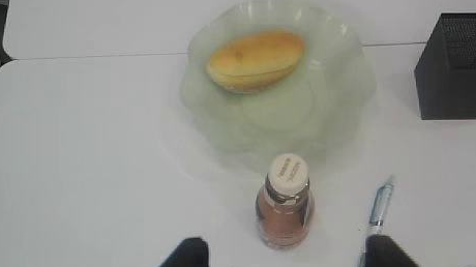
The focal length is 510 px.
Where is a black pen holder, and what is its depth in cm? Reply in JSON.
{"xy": [456, 70], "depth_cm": 51.2}
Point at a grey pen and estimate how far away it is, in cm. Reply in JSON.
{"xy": [383, 197], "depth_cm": 55.7}
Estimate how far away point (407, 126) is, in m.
0.602
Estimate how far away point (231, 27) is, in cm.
60.1
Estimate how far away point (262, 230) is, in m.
0.498
